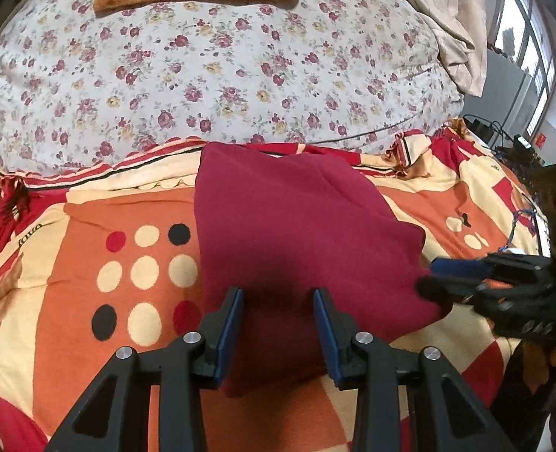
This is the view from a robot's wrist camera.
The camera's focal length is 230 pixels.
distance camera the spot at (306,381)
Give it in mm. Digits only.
144
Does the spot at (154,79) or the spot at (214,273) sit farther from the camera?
spot at (154,79)
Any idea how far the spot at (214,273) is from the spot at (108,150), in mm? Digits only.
319
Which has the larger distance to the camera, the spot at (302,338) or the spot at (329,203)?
spot at (329,203)
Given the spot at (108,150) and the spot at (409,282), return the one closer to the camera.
spot at (409,282)
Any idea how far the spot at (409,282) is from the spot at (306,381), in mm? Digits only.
108
